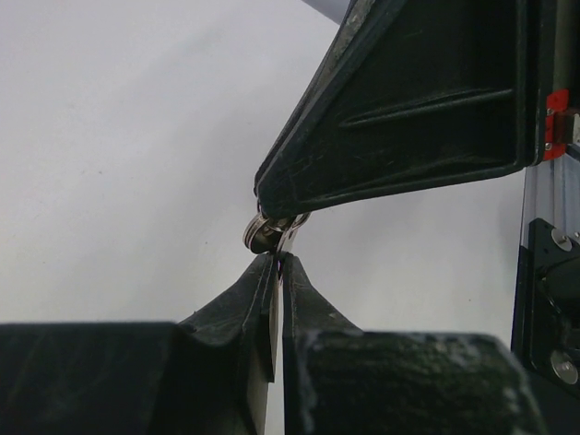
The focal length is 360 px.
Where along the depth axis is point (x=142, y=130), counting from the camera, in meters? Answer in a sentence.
In camera coordinates, point (x=142, y=130) has a depth of 0.31 m.
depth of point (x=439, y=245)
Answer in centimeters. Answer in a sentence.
From the lens, point (x=439, y=245) is about 36 cm away.
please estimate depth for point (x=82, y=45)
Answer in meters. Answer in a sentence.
The z-distance from the camera to point (x=82, y=45) is 0.33 m.
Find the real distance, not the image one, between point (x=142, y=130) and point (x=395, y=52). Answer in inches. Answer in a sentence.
The distance from point (x=142, y=130) to point (x=395, y=52) is 10 in.
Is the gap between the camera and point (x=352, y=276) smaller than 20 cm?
nope
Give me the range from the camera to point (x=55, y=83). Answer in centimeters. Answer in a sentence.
In this image, the depth of point (x=55, y=83) is roughly 30 cm.
